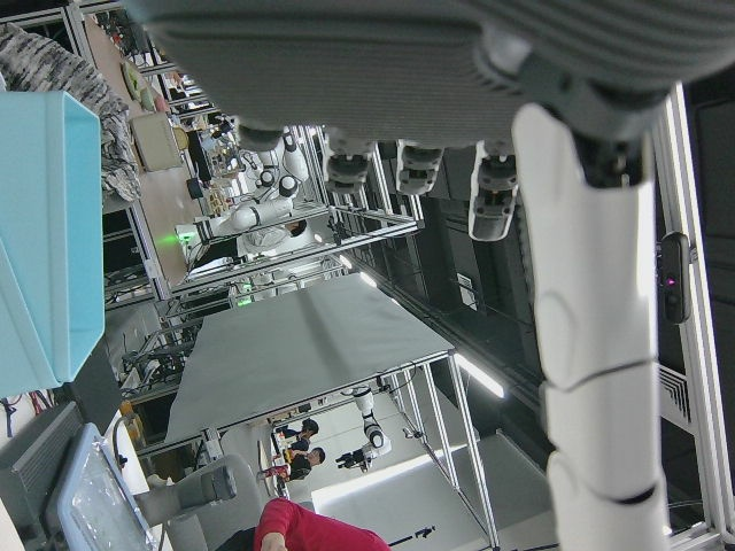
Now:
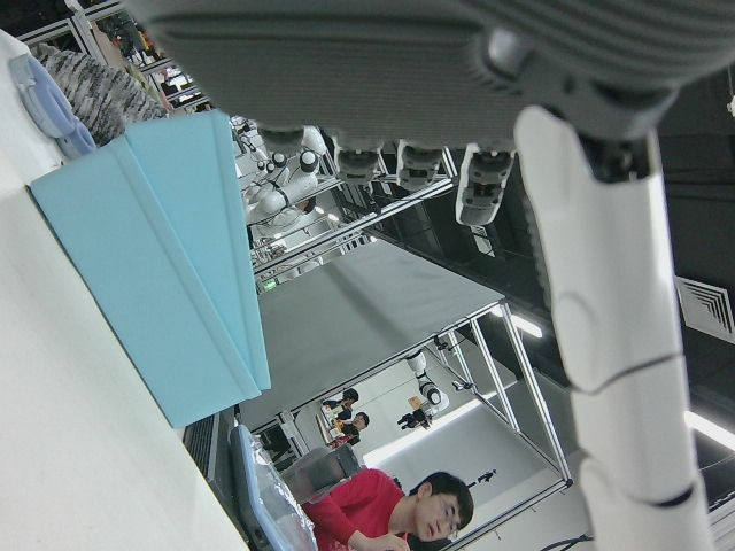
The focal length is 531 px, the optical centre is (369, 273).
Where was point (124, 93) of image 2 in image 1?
[85, 83]
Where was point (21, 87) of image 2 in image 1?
out of view
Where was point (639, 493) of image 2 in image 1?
moved
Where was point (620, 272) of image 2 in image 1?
moved
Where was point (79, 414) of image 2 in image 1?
out of view
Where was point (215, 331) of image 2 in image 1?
[15, 311]
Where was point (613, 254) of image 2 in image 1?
moved
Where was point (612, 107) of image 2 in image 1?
on the gripper
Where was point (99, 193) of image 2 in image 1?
out of view
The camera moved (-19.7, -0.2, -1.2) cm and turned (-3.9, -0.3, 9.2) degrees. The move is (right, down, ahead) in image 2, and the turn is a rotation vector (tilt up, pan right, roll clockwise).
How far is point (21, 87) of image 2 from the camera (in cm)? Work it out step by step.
Same point in image 1: out of view, so can't triangulate
Depth by eye ≈ 86.9 cm
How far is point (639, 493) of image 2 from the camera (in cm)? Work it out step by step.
Same point in image 1: it moved, so can't triangulate
Depth by eye ≈ 10.5 cm
